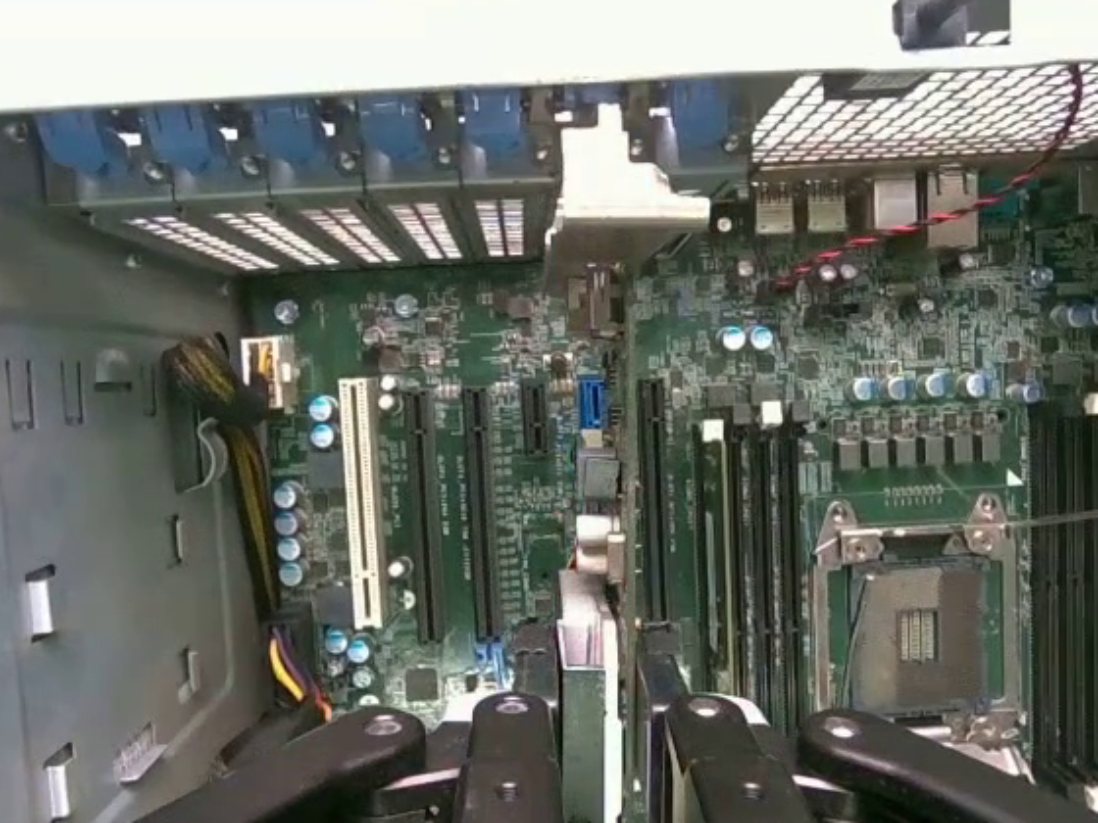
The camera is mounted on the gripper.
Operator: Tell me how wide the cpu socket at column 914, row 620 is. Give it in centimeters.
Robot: About 7.7 cm.
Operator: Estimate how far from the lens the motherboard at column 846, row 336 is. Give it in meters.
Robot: About 0.276 m.
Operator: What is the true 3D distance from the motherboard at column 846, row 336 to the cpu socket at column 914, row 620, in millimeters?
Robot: About 107 mm.
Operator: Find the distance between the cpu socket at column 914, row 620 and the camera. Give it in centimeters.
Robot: About 28.0 cm.
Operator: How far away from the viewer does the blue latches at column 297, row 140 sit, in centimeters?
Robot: About 15.1 cm.
